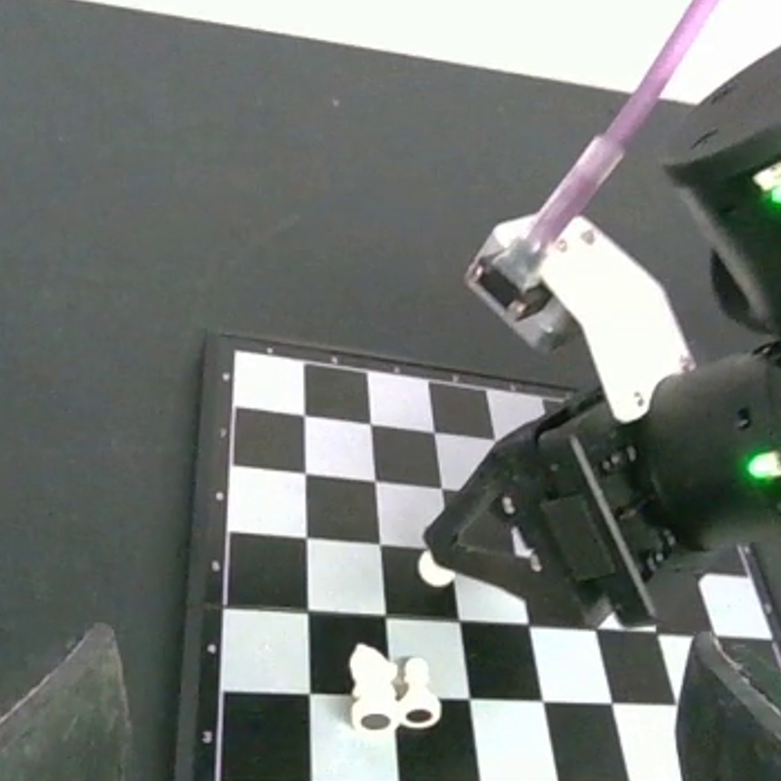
Question: Operator question: how far should I jog the arm left/right and up/down to center on the white pawn near (x=420, y=710)? No need to be exact.
Answer: 4 mm to the right / 177 mm down.

Question: left or right of the jaws: the small square chessboard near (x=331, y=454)
Answer: Left.

Question: what is distance of the white pawn near (x=420, y=710) to the camera
No need to be exact.
Answer: 324 mm.

